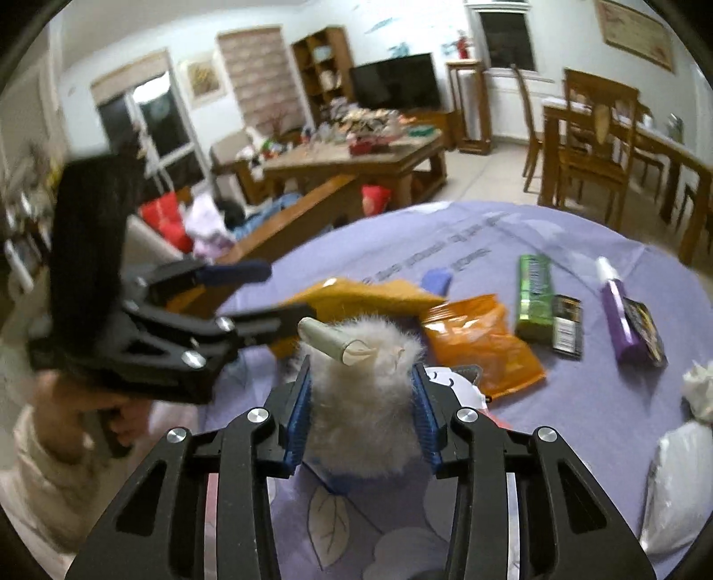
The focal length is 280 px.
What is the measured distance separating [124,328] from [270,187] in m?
2.485

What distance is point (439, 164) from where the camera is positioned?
1.906 meters

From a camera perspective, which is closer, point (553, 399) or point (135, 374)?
point (135, 374)

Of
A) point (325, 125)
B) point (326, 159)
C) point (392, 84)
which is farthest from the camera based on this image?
point (392, 84)

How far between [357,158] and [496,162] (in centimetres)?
161.5

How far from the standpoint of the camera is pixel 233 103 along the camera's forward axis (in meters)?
2.519

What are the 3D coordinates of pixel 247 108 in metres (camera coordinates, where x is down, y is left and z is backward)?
(-2.430, 1.412, -2.684)

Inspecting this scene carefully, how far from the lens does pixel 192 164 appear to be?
2.507 meters

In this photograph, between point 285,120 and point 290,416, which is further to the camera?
point 285,120

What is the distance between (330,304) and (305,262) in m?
0.161

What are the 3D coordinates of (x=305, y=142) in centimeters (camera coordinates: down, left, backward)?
(-151.2, 50.7, -232.7)

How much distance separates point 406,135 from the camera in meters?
1.711

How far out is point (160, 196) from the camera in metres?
2.352

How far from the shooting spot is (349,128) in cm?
193.3

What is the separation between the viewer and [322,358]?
11.0 centimetres

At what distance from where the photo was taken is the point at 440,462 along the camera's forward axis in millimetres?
63

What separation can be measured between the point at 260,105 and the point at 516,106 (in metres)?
3.146

